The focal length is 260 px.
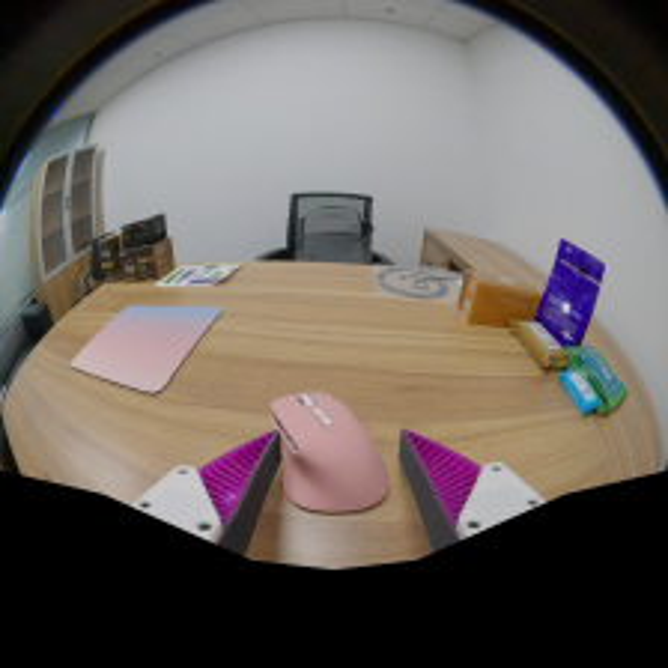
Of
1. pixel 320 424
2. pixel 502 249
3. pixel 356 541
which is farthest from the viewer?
pixel 502 249

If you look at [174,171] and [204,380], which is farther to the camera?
[174,171]

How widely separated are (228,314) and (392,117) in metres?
1.654

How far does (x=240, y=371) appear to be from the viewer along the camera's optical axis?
11.53 inches

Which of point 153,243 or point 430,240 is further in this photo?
point 430,240

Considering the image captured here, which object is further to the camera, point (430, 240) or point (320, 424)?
point (430, 240)

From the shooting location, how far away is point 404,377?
0.293 metres

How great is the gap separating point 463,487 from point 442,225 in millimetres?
1789

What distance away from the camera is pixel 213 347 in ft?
1.080

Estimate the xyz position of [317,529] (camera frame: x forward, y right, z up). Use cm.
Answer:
(14.8, -1.2, -14.1)

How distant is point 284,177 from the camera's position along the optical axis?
4.792ft

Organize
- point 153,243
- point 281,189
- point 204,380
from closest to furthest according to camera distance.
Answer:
point 204,380 → point 153,243 → point 281,189

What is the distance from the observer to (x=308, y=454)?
172mm

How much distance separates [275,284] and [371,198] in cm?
97.4

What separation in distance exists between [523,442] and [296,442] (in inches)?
9.03

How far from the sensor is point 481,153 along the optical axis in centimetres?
122.8

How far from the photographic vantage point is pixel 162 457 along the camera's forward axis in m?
0.180

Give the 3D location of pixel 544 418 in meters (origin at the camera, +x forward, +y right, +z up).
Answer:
(0.221, 0.252, -0.103)

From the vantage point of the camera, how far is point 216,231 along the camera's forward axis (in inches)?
65.23

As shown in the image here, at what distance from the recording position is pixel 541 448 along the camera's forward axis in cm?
18.8

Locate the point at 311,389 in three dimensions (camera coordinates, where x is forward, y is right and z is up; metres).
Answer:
(0.274, -0.024, -0.060)

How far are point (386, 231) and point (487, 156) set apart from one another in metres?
0.942

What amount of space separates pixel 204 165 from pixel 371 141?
45.89 inches
